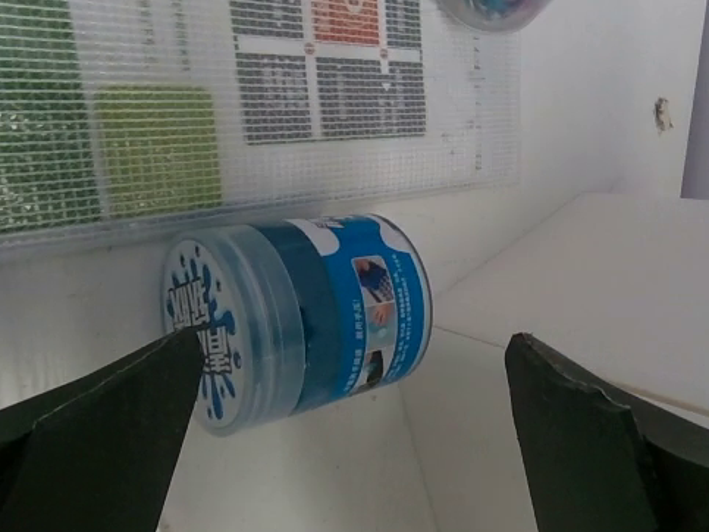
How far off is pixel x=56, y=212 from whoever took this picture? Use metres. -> 0.175 metres
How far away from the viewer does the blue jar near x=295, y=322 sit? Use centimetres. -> 16.4 centimetres
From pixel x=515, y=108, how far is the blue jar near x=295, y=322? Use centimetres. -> 20.1 centimetres
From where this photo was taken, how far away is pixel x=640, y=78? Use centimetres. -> 38.4 centimetres
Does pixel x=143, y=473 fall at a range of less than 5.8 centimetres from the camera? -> no
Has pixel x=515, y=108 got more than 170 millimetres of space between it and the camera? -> yes
